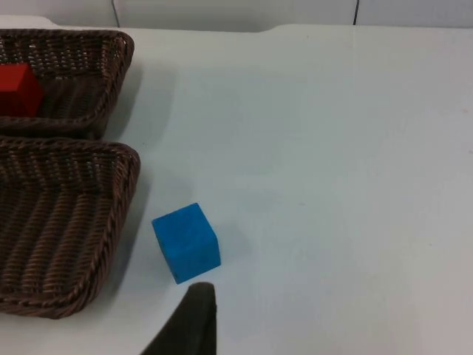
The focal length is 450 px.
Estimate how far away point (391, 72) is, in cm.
64.5
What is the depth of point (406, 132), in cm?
56.5
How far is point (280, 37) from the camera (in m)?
0.713
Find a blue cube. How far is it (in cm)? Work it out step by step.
Location: (186, 242)
Edge pixels: (174, 211), (202, 274)
Size in the image = sqrt((202 - 174)**2 + (274 - 211)**2) = 69 px
Real size ~ 6.9 cm
Distance = focal length * real size / size in the image = 450 * 6.9 / 69 = 45.0 cm
